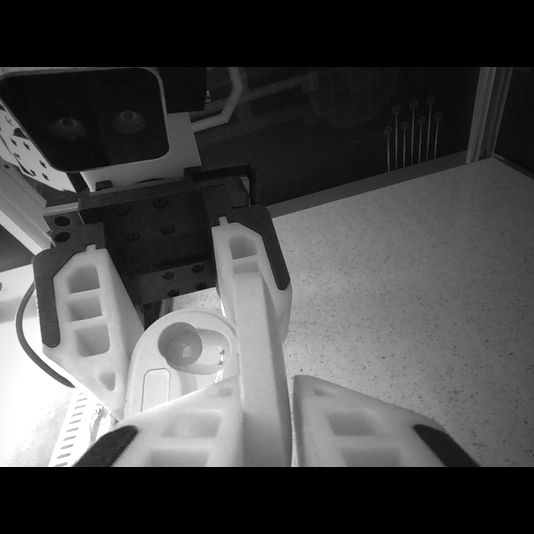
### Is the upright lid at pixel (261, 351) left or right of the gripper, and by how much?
Left: 0.3 cm.

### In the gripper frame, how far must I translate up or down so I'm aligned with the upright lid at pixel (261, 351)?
Up: 2.1 cm.

